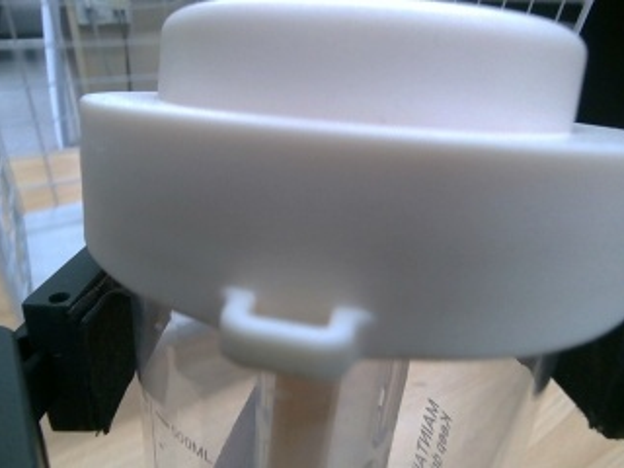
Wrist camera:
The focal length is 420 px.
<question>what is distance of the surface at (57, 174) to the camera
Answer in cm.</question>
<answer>39.5 centimetres.</answer>
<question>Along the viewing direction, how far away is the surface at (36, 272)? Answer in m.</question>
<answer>0.287 metres.</answer>
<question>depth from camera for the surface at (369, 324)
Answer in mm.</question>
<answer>52 millimetres.</answer>
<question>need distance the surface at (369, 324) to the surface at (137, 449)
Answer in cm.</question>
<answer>20.0 centimetres.</answer>
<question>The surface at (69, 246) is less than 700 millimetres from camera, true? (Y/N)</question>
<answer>Y.</answer>
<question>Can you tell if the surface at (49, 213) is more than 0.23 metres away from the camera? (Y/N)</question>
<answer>Y.</answer>
